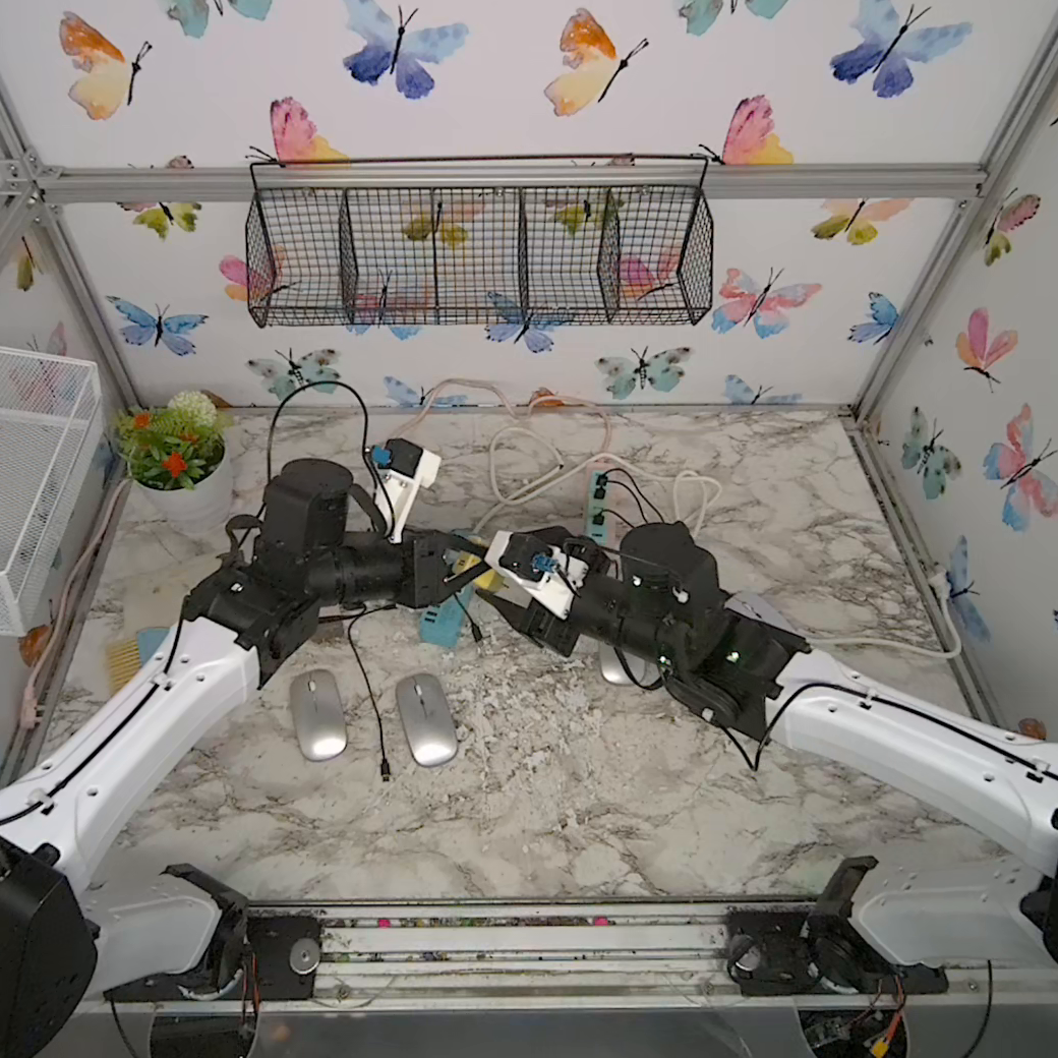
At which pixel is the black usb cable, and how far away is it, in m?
(387, 772), 0.870 m
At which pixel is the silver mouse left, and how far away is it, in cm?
(316, 698), 90.9 cm
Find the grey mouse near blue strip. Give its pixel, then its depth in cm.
(428, 723), 88.9 cm
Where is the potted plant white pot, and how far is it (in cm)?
(162, 506), 102.5 cm
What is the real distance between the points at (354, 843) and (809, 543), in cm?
71.8
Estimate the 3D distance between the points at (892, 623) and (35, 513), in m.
0.996
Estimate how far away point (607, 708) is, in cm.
92.3
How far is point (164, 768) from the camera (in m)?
0.489
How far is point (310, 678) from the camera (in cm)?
92.7
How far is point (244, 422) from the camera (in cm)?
122.7
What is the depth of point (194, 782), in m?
0.868
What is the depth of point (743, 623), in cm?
61.0
